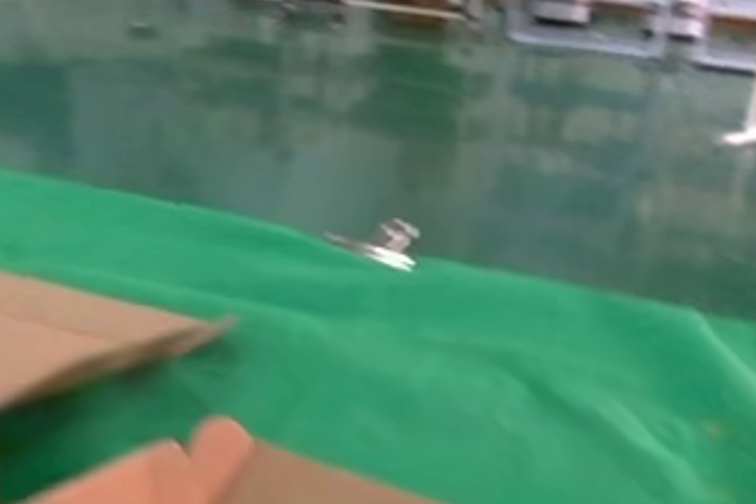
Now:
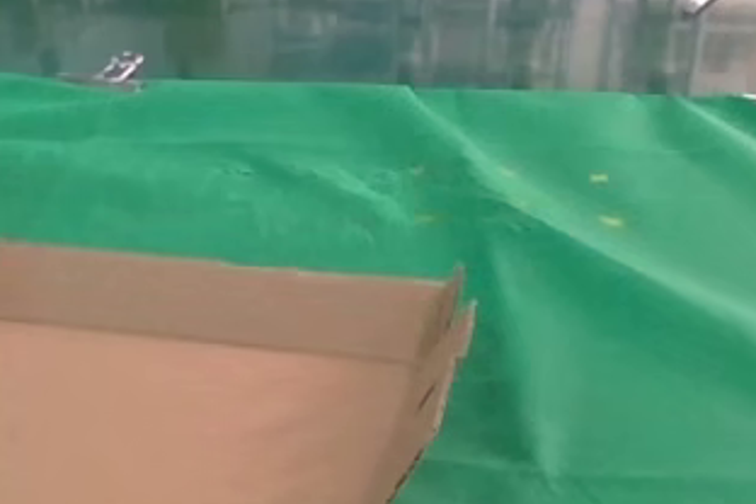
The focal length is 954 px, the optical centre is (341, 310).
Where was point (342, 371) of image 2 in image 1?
out of view
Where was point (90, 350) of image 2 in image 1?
out of view
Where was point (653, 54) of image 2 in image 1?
out of view
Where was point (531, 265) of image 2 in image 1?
out of view
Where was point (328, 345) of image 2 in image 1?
out of view
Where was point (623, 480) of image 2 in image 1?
out of view
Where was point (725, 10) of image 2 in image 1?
out of view
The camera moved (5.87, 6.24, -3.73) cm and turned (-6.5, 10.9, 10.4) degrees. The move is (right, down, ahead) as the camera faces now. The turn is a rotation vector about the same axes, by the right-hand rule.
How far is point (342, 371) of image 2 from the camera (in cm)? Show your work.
In image 1: out of view, so can't triangulate
Depth by eye: about 40.2 cm
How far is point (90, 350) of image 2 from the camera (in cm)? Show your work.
In image 1: out of view, so can't triangulate
Depth by eye: about 42.4 cm
